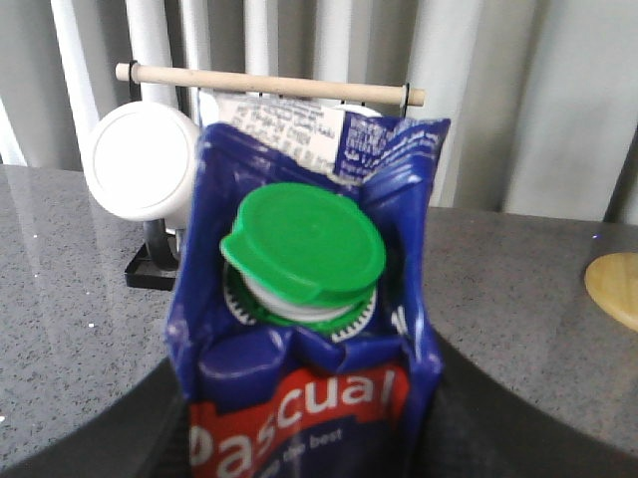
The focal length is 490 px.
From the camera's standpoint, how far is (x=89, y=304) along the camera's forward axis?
40.6cm

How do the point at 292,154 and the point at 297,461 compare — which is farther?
the point at 292,154

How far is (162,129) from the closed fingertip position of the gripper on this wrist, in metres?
0.262

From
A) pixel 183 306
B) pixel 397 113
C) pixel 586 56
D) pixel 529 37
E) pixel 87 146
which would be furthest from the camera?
pixel 529 37

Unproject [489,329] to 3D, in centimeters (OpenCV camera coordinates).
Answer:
(14.2, 9.2, 41.1)

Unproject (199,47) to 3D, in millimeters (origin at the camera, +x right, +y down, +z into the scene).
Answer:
(-123, -177, 510)

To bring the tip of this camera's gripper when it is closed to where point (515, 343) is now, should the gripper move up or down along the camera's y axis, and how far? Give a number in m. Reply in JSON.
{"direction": "down", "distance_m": 0.067}

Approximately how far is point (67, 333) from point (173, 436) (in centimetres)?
35.6

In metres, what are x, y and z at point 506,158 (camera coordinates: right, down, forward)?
(0.215, -0.069, 0.567)

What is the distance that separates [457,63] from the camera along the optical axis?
0.481 meters

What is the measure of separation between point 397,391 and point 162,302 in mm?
351

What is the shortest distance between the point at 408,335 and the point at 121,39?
22.09 inches

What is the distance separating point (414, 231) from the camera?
9.9cm

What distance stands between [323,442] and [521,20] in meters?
0.521

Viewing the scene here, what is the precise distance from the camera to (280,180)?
0.110m

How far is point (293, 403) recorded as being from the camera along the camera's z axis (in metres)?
0.087

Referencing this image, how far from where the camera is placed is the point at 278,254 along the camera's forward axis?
8.8 cm

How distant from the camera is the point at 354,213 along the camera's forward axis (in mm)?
102

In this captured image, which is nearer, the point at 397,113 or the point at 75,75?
the point at 397,113

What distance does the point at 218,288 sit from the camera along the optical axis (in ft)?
0.300

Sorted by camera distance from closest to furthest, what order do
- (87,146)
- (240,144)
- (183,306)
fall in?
(183,306) → (240,144) → (87,146)

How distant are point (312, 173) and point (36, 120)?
1.945 feet

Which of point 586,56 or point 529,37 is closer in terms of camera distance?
point 586,56

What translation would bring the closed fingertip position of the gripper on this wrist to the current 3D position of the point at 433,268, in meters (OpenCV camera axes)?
(0.112, 0.015, 0.365)

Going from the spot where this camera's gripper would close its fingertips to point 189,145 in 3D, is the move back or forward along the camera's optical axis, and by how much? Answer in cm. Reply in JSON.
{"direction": "forward", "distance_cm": 21.6}

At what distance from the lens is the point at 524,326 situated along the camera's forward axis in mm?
416

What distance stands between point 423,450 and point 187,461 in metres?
0.041
